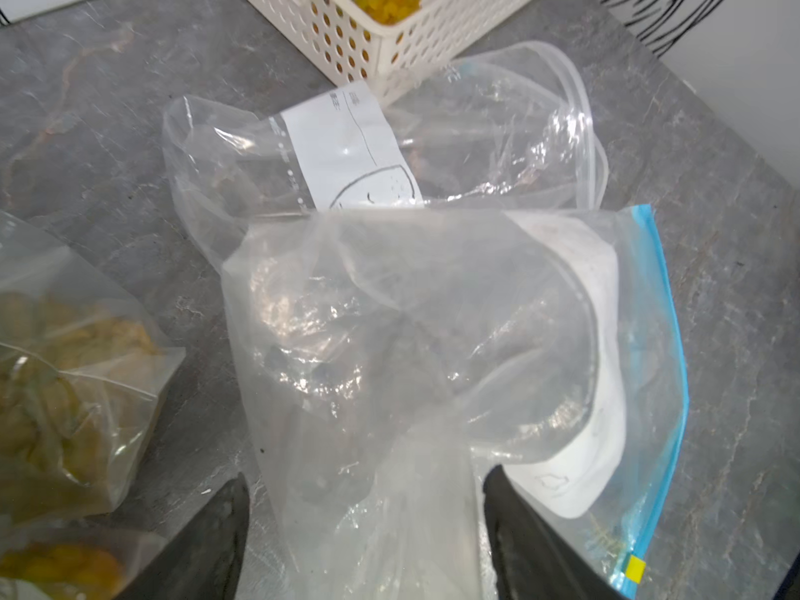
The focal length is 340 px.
Project the fingertip-to-white label at 351,161 vector onto the approach axis: how long is it? No need to be exact. 19 centimeters
Tell me the along-axis distance from the gripper's tips to the bag at 31,361. No need to be exact. 5 centimeters
What lateral and vertical jog brings the TCP onto the line toward the white label at 351,161? No need to be exact. left: 1 centimeter, up: 7 centimeters
In this wrist-cam shot, is the bag at 31,361 on the left or the right side of the fingers? left
